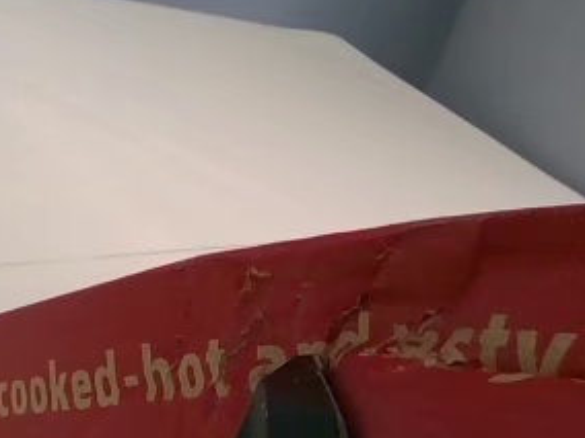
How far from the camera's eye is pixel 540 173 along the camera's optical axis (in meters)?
0.825

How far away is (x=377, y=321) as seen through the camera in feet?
0.308

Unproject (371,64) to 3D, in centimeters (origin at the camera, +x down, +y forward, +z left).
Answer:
(-16.7, 92.6, -8.6)

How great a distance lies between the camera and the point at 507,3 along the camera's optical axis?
36.75 inches

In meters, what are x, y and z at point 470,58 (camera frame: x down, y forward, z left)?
(-0.179, 0.954, -0.200)

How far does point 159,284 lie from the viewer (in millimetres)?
122

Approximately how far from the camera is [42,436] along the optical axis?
0.140 meters

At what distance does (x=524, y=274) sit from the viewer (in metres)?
0.079

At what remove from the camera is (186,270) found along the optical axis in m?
0.120

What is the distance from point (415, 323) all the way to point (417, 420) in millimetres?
20

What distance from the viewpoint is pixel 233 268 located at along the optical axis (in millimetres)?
113

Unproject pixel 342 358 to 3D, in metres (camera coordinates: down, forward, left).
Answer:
(0.016, 0.093, -0.006)

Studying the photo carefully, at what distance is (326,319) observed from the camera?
10.0cm
